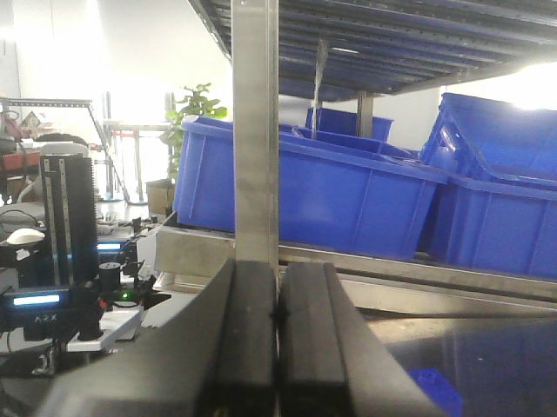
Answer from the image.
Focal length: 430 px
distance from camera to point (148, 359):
7.0 cm.
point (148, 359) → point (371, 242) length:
72.1 cm.
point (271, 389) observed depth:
7.2 cm.
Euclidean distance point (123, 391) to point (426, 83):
207.4 cm.
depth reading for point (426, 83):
193.5 cm.
